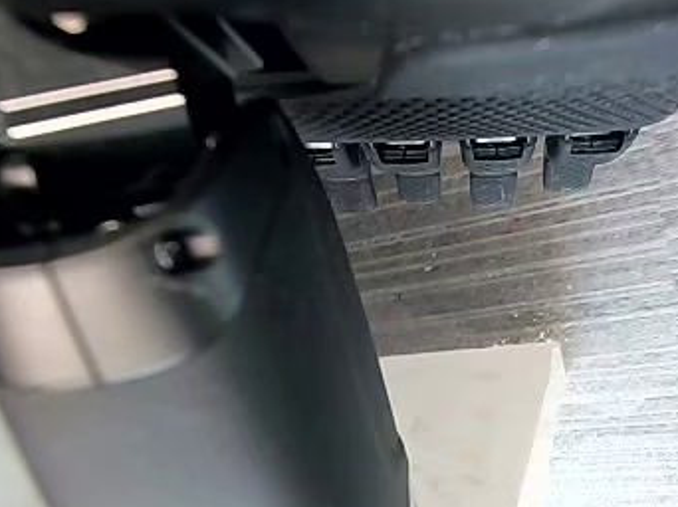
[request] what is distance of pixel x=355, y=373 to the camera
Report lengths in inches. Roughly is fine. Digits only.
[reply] 3
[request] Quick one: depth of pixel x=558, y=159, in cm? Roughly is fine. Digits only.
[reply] 11
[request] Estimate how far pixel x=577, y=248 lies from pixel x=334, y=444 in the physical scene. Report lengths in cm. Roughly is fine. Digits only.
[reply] 66
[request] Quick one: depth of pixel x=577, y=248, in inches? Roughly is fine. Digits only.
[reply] 26
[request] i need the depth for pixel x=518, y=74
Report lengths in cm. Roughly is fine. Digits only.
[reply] 7
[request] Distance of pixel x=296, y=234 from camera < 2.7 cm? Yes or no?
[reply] no
